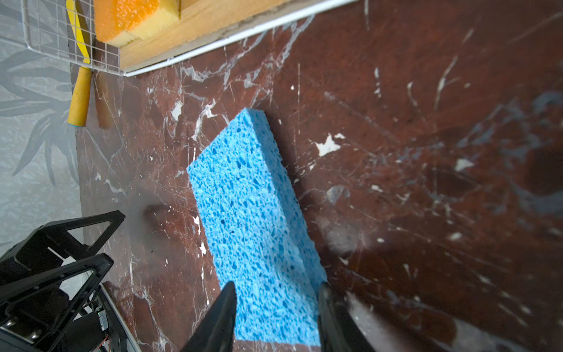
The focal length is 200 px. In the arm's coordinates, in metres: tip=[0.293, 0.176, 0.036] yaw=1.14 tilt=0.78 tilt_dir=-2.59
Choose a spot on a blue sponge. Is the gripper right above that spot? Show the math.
Blue sponge: at (264, 253)
Where the gripper would land: (285, 279)
Offset right in the picture ≈ -0.013 m
Offset up in the picture ≈ 0.009 m
Picture right, in the arm's axes = (cos(yaw), sin(yaw)) = (cos(1.14), sin(1.14)) = (0.418, 0.909)
Picture up, in the arm's axes = (-sin(yaw), cos(yaw)) = (-0.909, 0.418)
Move = offset right · picture right + offset up · picture up = -0.013 · (0.418, 0.909) + 0.009 · (-0.909, 0.418) = (-0.014, -0.008) m
Goal = tip + move = (0.293, 0.176) + (-0.014, -0.008) = (0.279, 0.168) m
Length of the move = √((-0.014)² + (-0.008)²) = 0.016 m
Lined up (within 0.02 m)? 0.016 < 0.02, so yes
